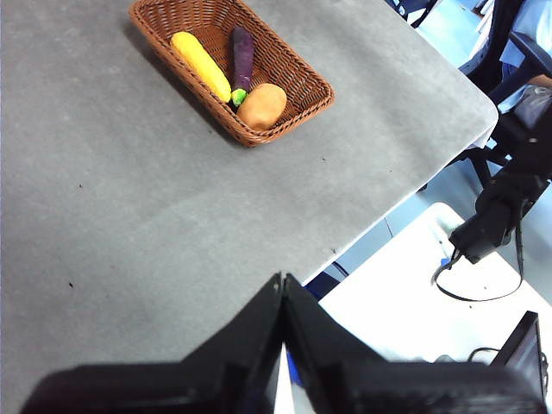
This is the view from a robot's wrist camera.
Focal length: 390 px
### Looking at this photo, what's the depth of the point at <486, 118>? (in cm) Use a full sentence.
The point at <486, 118> sits 84.0cm from the camera.

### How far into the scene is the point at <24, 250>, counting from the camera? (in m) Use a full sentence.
The point at <24, 250> sits 0.408m from the camera.

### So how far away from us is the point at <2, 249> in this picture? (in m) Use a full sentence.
The distance between the lens and the point at <2, 249> is 0.402m.

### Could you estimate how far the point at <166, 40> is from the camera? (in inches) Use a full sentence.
The camera is separated from the point at <166, 40> by 24.8in.

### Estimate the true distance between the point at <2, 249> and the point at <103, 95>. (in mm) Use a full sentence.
Taking depth into account, the point at <2, 249> and the point at <103, 95> are 245mm apart.

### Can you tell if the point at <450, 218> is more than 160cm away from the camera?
no

